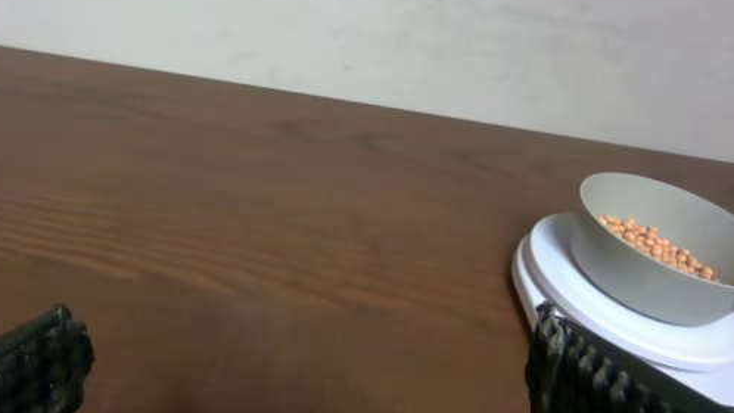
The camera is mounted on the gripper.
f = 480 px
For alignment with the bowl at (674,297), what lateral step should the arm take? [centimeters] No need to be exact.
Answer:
Around 21 cm to the right.
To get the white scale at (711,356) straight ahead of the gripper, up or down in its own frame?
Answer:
You'd move down.
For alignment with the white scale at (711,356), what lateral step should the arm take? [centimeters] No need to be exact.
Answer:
Around 24 cm to the right.
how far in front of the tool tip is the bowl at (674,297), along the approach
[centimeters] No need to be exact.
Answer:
About 14 cm along the axis.
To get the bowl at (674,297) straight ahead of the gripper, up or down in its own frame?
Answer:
The gripper should go down.
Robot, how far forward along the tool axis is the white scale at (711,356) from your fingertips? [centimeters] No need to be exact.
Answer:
14 cm in the pointing direction.
